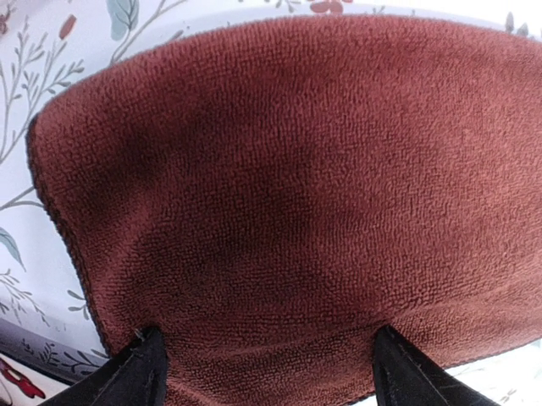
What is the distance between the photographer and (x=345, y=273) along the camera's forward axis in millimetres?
84

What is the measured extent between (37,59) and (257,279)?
0.116 metres

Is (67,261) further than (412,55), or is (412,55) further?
(67,261)

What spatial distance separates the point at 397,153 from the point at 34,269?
146mm

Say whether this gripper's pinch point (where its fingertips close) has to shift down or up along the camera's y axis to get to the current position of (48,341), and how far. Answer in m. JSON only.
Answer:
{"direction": "down", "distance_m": 0.018}

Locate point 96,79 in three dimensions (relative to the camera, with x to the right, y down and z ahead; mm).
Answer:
(-50, -35, 69)

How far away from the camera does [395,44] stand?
7.0 cm

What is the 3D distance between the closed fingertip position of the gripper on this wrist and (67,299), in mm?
85

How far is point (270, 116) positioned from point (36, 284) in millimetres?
120

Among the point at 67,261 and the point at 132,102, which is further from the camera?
the point at 67,261

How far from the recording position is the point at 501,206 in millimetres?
79

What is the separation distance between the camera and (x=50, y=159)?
70mm

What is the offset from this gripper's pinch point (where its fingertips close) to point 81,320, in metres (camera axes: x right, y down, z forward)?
(-0.079, 0.000, 0.003)

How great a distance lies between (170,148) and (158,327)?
60mm

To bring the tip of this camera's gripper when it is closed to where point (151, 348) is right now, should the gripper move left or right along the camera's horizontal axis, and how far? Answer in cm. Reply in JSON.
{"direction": "left", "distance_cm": 3.9}

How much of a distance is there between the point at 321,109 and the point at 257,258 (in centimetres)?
4.7

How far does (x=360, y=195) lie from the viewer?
0.264 feet

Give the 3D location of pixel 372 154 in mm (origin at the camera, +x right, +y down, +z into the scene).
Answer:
(30, -13, 78)

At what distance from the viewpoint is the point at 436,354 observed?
0.092 metres

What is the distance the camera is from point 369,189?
0.080m

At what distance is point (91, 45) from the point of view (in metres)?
0.077

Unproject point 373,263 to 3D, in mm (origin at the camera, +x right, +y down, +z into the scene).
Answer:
(32, 20, 83)

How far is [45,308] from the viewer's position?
3.80 inches

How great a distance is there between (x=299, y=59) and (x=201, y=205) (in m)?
0.049
